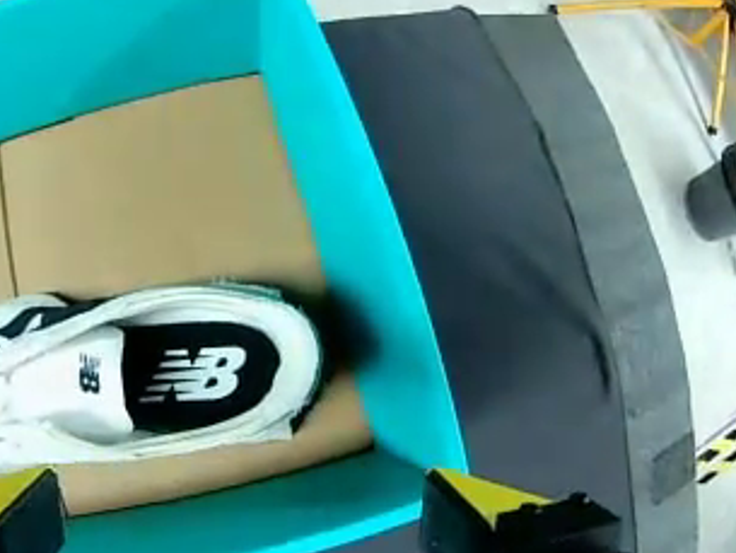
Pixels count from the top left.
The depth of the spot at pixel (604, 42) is 154 centimeters.
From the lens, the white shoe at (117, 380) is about 21 centimeters away.
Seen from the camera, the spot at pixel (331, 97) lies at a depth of 22 centimeters.
